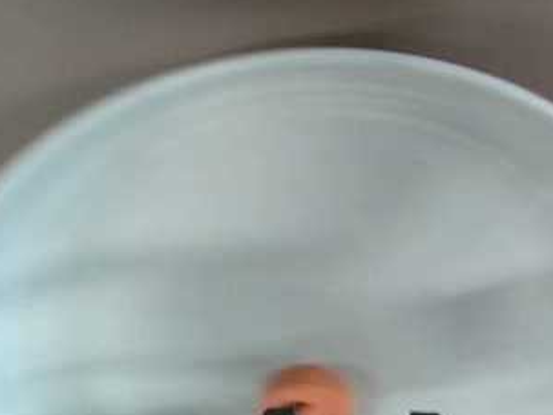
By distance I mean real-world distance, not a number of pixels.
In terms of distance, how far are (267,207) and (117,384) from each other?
0.07 m

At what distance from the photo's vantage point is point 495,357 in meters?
0.20

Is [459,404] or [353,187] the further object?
[459,404]

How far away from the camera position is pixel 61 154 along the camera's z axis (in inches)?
6.27

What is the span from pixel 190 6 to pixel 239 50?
1.4 cm

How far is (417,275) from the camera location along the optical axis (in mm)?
186

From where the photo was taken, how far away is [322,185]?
0.18 m

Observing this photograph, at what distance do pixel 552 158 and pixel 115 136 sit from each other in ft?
0.32

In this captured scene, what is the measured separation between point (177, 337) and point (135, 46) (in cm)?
7.8

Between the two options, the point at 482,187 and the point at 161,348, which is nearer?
the point at 482,187

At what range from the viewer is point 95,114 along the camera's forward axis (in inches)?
5.94

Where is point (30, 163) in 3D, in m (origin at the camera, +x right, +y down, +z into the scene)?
(-0.050, -0.009, 0.156)

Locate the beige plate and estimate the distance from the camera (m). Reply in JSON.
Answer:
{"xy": [360, 196], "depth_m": 0.177}

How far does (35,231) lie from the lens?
179mm

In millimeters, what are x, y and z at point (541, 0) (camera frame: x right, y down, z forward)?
(61, -48, 156)

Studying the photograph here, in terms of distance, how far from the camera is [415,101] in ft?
0.52

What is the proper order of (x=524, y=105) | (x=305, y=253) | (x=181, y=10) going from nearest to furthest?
(x=524, y=105) → (x=181, y=10) → (x=305, y=253)

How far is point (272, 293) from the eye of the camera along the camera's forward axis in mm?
192
